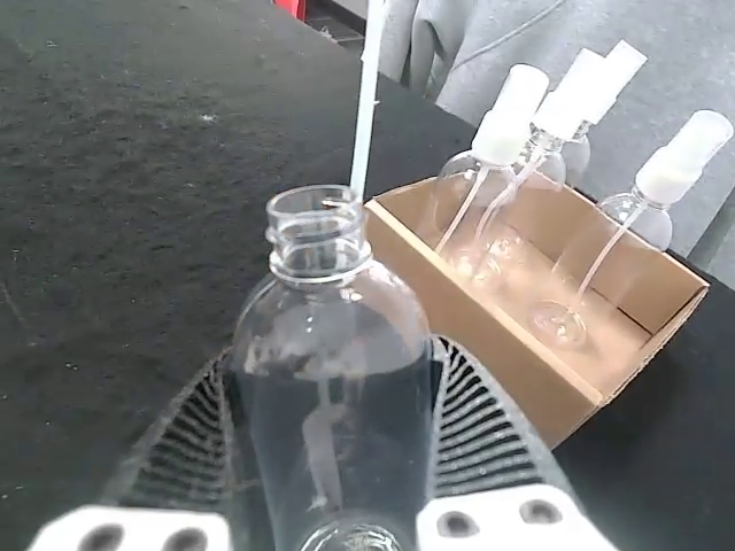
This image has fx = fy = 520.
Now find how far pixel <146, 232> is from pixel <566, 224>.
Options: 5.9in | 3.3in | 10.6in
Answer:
10.6in
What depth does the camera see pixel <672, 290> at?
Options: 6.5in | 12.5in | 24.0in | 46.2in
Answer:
12.5in
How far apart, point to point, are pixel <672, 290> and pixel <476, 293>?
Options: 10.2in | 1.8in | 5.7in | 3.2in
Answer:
5.7in
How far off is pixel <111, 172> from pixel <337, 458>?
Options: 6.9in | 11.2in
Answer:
11.2in
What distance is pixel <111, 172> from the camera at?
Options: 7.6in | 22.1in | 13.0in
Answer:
13.0in
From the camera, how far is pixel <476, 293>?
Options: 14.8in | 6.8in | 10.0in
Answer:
10.0in
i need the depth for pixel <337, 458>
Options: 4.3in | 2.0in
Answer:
4.3in
